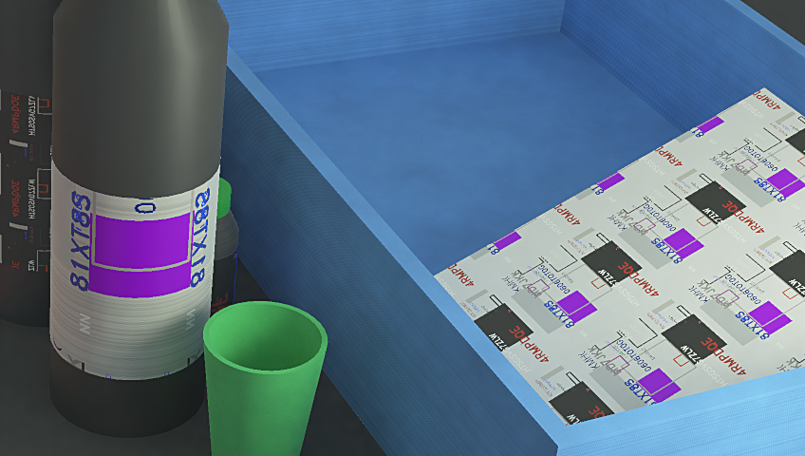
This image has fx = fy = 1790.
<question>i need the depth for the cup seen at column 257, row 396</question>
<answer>91.8 cm</answer>
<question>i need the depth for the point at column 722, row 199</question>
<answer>108.4 cm</answer>
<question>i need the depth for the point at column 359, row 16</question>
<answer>138.9 cm</answer>
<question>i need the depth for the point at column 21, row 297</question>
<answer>105.7 cm</answer>
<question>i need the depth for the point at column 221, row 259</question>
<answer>105.2 cm</answer>
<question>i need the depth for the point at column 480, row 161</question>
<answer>129.2 cm</answer>
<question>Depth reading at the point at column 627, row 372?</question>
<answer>100.0 cm</answer>
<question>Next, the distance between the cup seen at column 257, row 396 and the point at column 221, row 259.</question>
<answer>15.3 cm</answer>
